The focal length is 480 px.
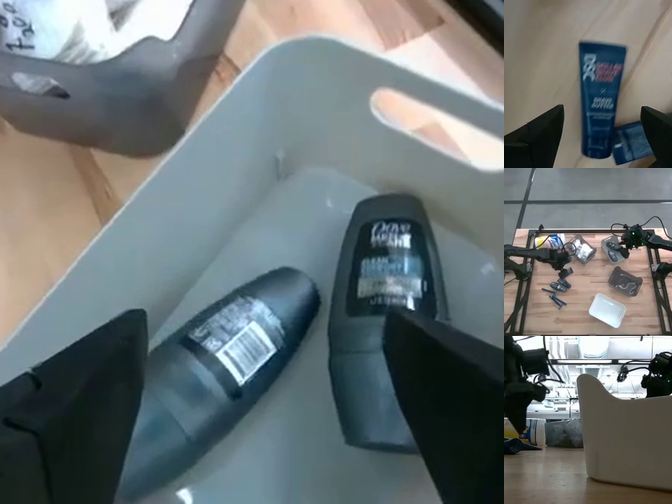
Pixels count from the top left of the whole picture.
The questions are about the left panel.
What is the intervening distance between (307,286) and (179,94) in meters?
0.116

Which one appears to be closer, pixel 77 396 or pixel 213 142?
pixel 77 396

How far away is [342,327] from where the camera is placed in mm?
188

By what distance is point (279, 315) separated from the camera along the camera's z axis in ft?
0.688

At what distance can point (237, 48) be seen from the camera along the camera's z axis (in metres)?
0.300

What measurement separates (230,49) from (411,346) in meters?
0.253

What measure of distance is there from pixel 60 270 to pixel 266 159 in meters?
0.124

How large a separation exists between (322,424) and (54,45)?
0.228m

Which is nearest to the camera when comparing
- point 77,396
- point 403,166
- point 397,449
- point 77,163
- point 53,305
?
point 77,396

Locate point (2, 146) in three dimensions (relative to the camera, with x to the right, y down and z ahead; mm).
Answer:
(-156, -66, 295)

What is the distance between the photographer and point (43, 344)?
6.56 inches

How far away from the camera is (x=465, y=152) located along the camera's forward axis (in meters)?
0.254

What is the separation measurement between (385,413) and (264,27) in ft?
0.795

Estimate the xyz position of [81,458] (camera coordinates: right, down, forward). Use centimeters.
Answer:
(-2.5, 3.0, 6.9)

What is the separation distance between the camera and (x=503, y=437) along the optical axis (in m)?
0.071

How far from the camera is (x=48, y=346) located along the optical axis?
0.553 feet

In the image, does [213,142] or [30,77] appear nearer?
[213,142]

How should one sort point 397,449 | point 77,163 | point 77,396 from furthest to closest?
point 77,163, point 397,449, point 77,396

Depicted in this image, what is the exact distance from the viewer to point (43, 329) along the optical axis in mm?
163

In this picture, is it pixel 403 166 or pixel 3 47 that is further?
pixel 3 47

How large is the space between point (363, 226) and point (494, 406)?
148 millimetres

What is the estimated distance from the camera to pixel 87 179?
0.277 m

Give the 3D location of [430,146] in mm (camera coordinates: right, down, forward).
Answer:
(72, -42, 199)
